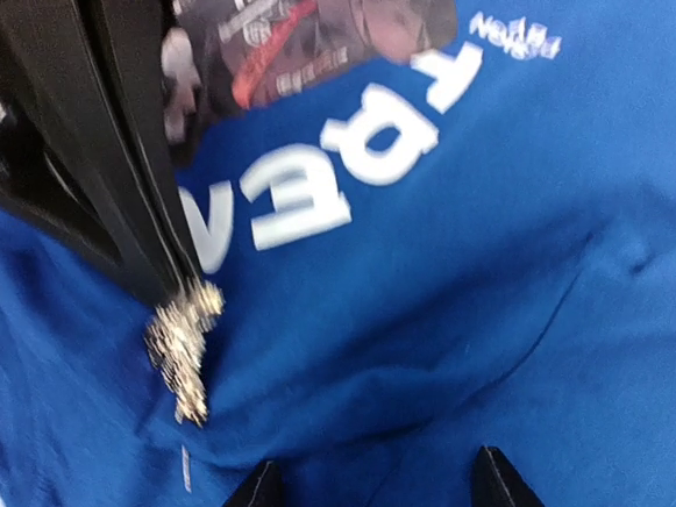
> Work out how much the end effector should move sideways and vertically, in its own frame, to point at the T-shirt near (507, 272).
4.0 centimetres right, 4.1 centimetres up
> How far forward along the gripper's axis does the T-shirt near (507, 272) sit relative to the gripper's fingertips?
3.7 centimetres
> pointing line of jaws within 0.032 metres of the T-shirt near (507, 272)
no
